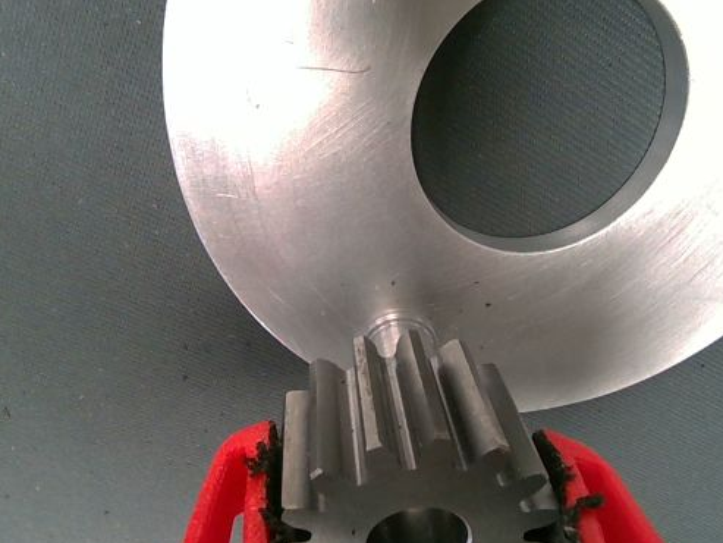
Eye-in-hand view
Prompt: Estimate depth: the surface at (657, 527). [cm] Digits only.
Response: 17.2

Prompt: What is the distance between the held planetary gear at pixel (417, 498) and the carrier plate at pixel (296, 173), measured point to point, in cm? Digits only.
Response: 6.2

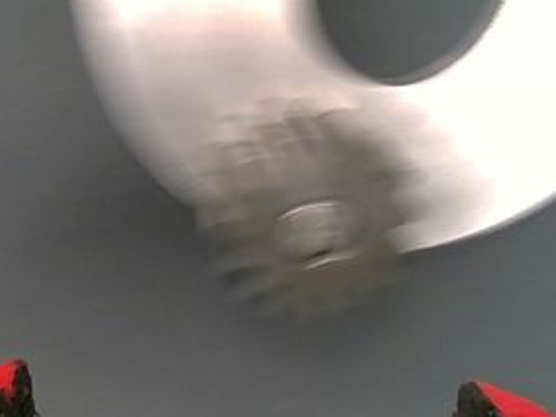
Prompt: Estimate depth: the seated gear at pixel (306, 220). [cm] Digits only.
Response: 19.0

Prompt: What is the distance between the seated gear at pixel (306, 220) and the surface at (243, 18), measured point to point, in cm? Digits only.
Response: 5.1

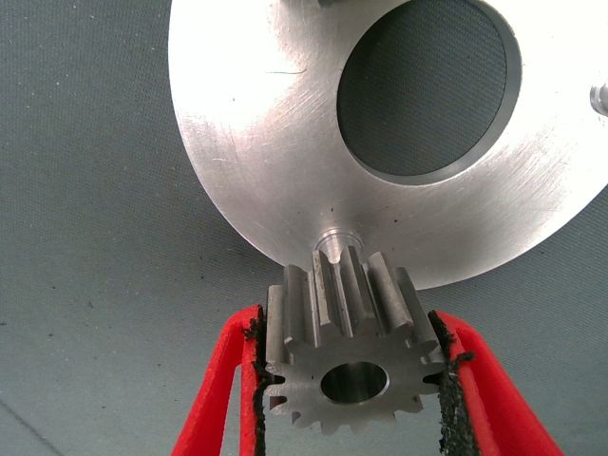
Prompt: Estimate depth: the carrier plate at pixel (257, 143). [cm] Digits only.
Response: 10.6

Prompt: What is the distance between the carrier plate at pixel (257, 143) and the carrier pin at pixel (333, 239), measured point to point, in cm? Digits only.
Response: 3.9

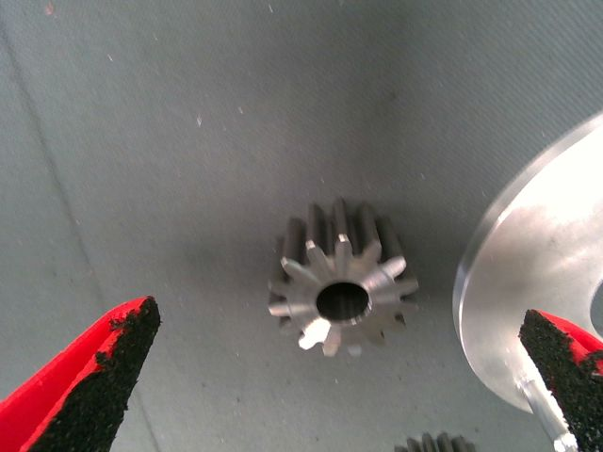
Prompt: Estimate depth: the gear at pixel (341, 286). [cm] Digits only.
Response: 10.8

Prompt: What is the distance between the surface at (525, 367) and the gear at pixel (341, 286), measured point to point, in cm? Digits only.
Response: 8.6

